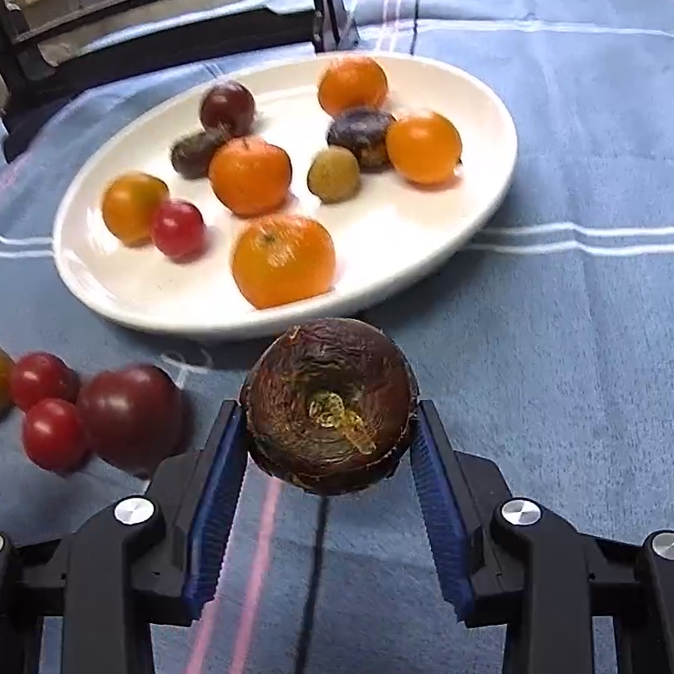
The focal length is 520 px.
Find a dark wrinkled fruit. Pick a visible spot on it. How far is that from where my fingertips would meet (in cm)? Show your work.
Where the fingertips would meet: pixel (333, 425), depth ≈ 12.9 cm
Dark wrinkled fruit: pixel (328, 400), depth ≈ 11.2 cm
Ahead = object depth − fingertip depth = 11.2 − 12.9 = -1.7 cm
Right of the fingertips ≈ -0.1 cm
Down from the fingertips ≈ -1.1 cm
Total distance = √(ahead² + right² + down²) = √((-1.7)² + (-0.1)² + (-1.1)²) = 2.0 cm
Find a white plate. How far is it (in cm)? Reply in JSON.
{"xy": [393, 234], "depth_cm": 24.3}
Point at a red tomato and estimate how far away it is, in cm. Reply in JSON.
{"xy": [50, 433], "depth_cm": 17.8}
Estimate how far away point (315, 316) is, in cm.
18.0
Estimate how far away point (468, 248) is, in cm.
22.8
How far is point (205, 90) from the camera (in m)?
0.357
